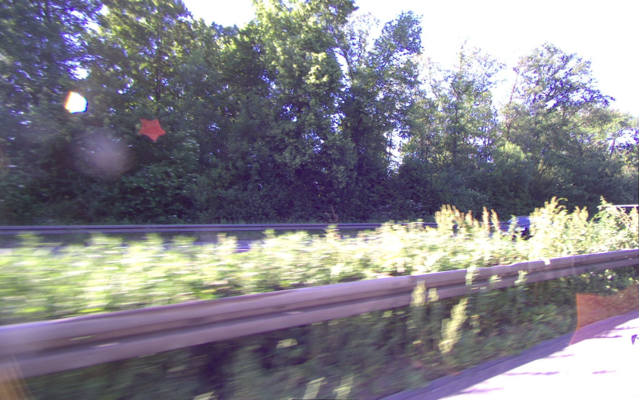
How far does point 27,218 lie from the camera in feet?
48.6

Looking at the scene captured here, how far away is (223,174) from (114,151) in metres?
5.48

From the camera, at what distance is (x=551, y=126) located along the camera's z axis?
44374mm

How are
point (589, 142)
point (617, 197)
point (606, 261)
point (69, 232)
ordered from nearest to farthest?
1. point (606, 261)
2. point (69, 232)
3. point (617, 197)
4. point (589, 142)

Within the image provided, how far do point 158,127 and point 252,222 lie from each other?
23.1 feet

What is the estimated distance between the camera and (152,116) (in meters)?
20.5

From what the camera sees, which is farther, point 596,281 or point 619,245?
point 619,245

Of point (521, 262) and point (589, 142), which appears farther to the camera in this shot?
point (589, 142)

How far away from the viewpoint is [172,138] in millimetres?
18413

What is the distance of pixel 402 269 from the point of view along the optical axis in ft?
12.5

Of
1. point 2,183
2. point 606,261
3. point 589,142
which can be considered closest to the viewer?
point 606,261

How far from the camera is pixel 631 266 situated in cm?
756

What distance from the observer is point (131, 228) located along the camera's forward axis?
14.2m

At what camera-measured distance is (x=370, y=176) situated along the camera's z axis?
25.2 m

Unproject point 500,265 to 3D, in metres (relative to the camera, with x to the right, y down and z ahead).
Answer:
(2.35, 0.80, 4.31)

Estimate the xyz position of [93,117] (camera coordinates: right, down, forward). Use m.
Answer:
(-11.01, -3.93, 15.80)

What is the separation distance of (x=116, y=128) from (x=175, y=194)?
14.3ft

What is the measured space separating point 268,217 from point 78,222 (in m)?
9.47

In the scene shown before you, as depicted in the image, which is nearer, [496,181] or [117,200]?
[117,200]

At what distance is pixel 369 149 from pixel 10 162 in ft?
68.0

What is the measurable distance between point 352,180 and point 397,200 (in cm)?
413

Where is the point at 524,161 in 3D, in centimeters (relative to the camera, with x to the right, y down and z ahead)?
(2085, -409, 3369)

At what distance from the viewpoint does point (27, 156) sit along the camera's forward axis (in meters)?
15.2
